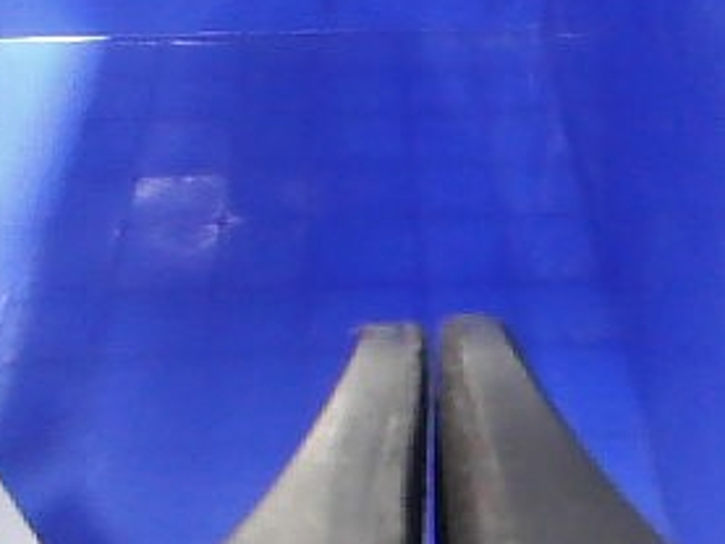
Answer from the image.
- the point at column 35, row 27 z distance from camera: 528 mm
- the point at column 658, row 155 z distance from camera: 343 mm
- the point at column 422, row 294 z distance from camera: 409 mm
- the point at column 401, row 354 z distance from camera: 111 mm
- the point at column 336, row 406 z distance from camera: 99 mm
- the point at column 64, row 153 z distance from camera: 471 mm
